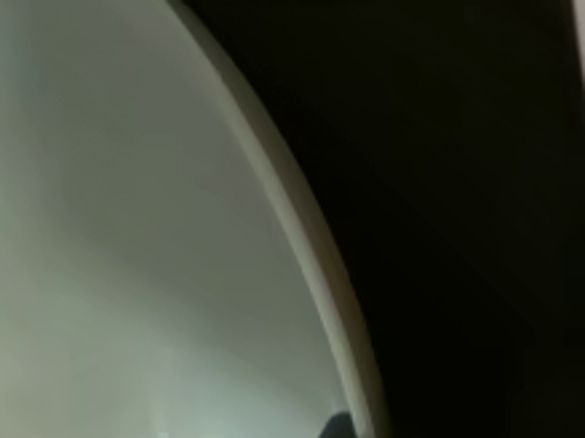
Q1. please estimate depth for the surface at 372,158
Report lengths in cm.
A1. I'd estimate 10.1cm.

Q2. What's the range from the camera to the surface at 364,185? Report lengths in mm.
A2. Roughly 102mm from the viewpoint.

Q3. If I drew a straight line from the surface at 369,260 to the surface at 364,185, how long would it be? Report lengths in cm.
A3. It comes to 0.9cm.

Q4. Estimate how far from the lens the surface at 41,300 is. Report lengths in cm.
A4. It's roughly 13.5cm from the lens.

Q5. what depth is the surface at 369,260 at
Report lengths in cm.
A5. I'd estimate 10.5cm.

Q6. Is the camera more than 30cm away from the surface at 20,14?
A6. no

